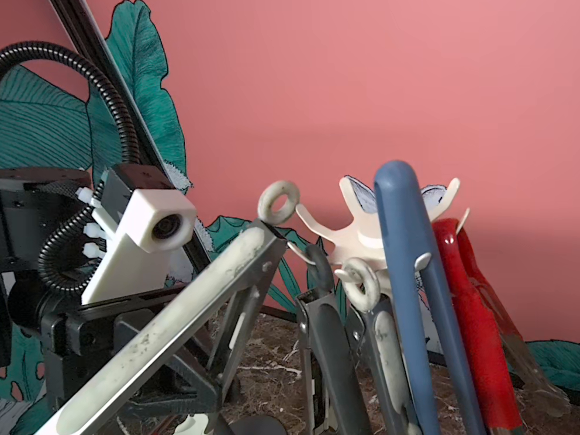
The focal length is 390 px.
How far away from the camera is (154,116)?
2.782 feet

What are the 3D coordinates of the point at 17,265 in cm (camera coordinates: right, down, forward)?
(-18.0, 3.4, 31.7)

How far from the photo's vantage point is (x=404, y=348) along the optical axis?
16.1cm

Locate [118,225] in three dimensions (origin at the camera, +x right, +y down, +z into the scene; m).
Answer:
(-0.099, 0.007, 0.270)

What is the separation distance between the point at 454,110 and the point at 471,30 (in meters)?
0.079

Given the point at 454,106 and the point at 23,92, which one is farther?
the point at 23,92

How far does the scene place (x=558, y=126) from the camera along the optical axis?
1.264ft

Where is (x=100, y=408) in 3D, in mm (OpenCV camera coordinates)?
(-82, 81, 190)

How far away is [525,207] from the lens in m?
0.441

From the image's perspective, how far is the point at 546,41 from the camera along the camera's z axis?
36.7 centimetres

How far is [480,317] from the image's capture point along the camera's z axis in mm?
154

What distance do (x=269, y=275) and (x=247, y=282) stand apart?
13mm

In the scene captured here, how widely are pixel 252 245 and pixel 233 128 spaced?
21.54 inches

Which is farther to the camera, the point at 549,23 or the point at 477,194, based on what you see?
the point at 477,194

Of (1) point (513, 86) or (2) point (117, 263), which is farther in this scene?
(1) point (513, 86)

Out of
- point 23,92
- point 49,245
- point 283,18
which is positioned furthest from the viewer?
point 23,92

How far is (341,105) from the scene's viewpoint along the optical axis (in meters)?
0.560

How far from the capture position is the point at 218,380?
0.796ft

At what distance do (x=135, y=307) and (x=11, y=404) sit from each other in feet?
2.130

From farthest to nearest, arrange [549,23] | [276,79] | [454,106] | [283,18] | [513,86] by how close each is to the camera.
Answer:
[276,79], [283,18], [454,106], [513,86], [549,23]

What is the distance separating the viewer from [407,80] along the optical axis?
0.482m

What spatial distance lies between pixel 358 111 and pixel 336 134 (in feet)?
0.167

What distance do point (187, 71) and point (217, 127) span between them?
0.087m
